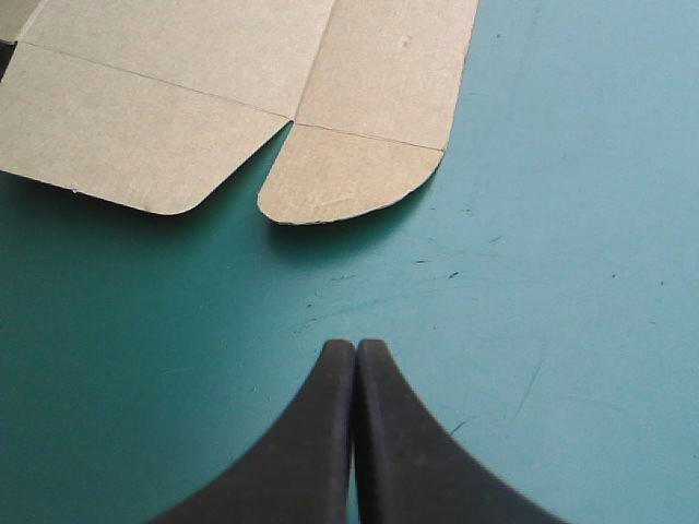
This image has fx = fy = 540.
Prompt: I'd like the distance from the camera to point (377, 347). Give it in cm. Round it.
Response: 11cm

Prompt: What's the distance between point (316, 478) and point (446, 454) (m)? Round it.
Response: 0.02m

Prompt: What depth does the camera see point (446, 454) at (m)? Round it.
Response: 0.08m

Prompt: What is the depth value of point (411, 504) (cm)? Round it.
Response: 6cm

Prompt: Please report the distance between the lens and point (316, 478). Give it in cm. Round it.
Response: 7cm

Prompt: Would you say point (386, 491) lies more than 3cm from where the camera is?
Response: yes

